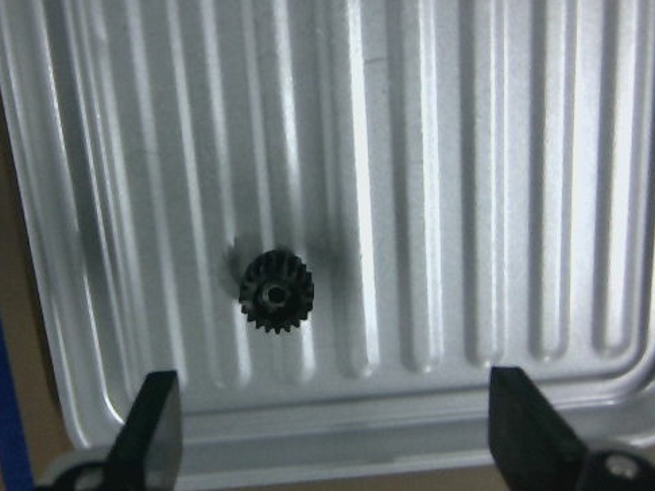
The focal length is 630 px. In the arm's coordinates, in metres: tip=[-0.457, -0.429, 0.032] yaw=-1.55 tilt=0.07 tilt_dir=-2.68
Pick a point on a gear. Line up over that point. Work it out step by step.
Gear: pixel (275, 296)
Where the gripper would land: (320, 332)
Gap right in the image ≈ -0.014 m
Gap up in the image ≈ 0.016 m
Image right, in the arm's axes = (cos(yaw), sin(yaw)) = (cos(-1.55), sin(-1.55)) = (0.021, -1.000)
Image up, in the arm's axes = (-sin(yaw), cos(yaw)) = (1.000, 0.021)
Move = gap right · image right + gap up · image up = -0.014 · (0.021, -1.000) + 0.016 · (1.000, 0.021) = (0.016, 0.014) m
Goal = tip + move = (-0.457, -0.429) + (0.016, 0.014) = (-0.441, -0.415) m
Distance to move = √(0.016² + 0.014²) = 0.021 m
Lined up to begin with (within 0.02 m)? 0.021 ≥ 0.02, so no
